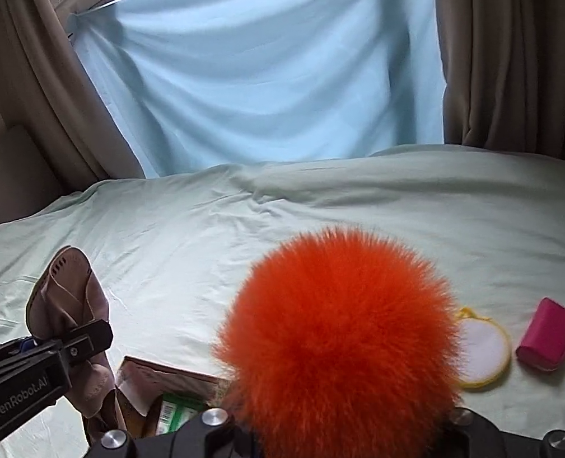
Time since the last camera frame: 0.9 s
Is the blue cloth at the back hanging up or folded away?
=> The blue cloth is hanging up, spread out with some creases.
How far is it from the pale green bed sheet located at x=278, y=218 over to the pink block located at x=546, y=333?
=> 552 mm
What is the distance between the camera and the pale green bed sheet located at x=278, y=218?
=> 734 mm
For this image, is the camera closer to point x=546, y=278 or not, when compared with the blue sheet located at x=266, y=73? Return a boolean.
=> true
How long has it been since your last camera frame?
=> 0.9 seconds.
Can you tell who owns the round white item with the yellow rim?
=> No, I can't tell who owns it from what I see.
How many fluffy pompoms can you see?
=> Just one.
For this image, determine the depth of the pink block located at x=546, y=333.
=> 333 mm
